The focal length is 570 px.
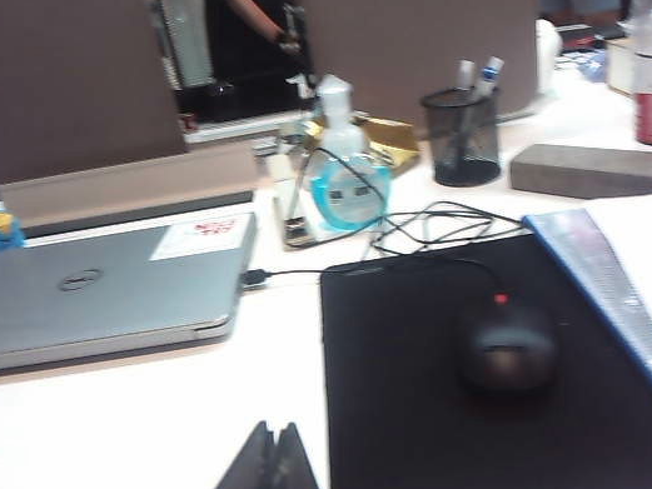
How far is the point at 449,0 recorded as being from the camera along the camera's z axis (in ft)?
2.485

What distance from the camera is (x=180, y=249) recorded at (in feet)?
1.930

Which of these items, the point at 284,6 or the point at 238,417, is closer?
the point at 238,417

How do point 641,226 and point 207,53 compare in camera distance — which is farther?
point 207,53

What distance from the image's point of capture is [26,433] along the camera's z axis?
40.1 cm

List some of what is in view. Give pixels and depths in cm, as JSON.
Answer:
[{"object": "mouse", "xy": [508, 345], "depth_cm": 34.9}]

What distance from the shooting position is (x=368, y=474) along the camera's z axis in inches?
12.47

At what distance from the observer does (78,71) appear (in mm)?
785

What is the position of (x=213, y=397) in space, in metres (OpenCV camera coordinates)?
(-0.079, 0.107, 0.403)

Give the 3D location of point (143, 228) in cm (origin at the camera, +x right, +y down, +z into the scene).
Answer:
(-23.0, -2.1, 72.0)

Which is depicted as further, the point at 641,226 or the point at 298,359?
the point at 641,226

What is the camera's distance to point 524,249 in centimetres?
50.5

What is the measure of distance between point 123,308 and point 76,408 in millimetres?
101

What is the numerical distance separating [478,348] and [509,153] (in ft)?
1.516

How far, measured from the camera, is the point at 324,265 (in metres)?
0.552

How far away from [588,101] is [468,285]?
593mm

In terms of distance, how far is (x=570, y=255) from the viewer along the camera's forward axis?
0.454 metres

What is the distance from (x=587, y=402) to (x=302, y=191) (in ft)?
1.432
